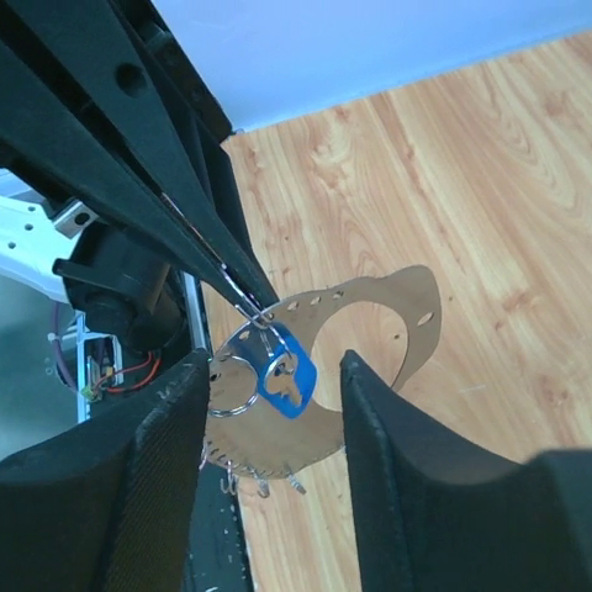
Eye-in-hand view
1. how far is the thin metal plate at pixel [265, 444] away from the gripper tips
About 53 mm
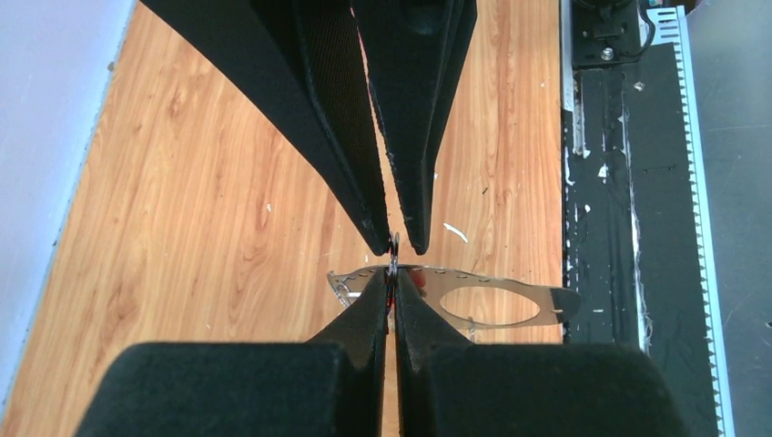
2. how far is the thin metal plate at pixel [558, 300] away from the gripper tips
About 295 mm
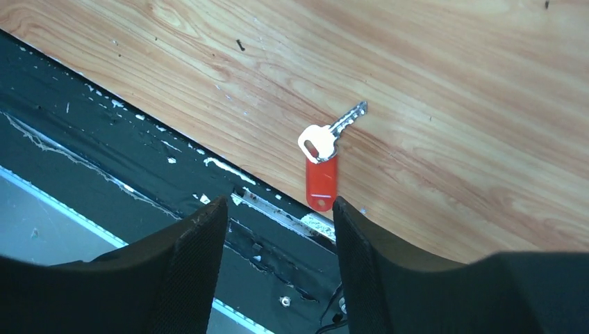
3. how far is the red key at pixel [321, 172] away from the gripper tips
About 71 mm
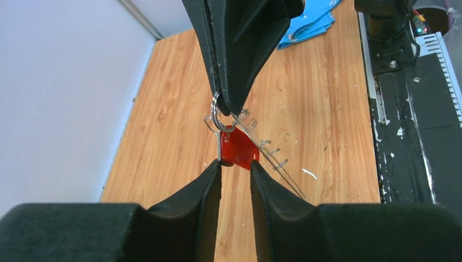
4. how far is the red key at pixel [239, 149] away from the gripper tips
About 16 mm
